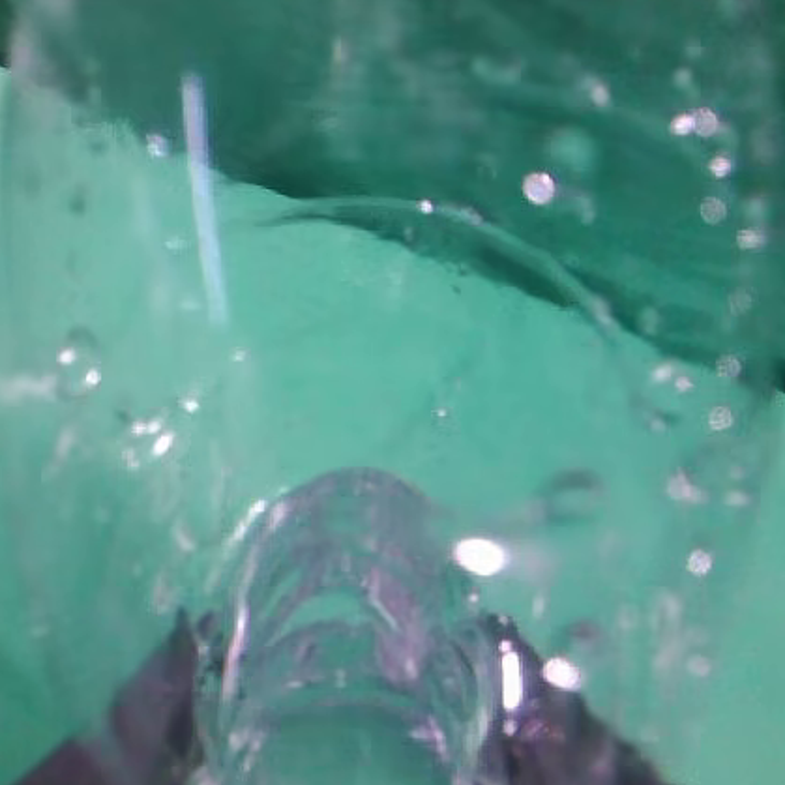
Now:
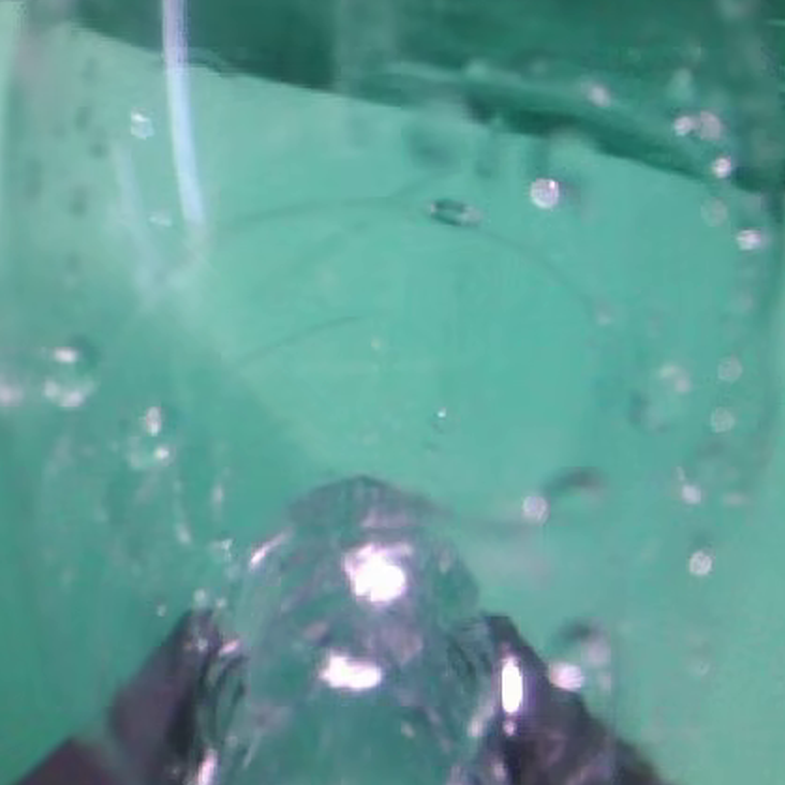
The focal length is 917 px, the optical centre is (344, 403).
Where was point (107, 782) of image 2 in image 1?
on the gripper
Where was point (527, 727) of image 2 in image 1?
on the gripper
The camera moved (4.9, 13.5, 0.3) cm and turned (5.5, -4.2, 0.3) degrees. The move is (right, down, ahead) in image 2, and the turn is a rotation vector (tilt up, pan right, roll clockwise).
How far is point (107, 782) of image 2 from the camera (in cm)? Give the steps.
Same point in image 1: it moves with the camera, so can't triangulate
Depth ≈ 7.7 cm
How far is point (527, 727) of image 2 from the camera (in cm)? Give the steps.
Same point in image 1: it moves with the camera, so can't triangulate
Depth ≈ 8.8 cm
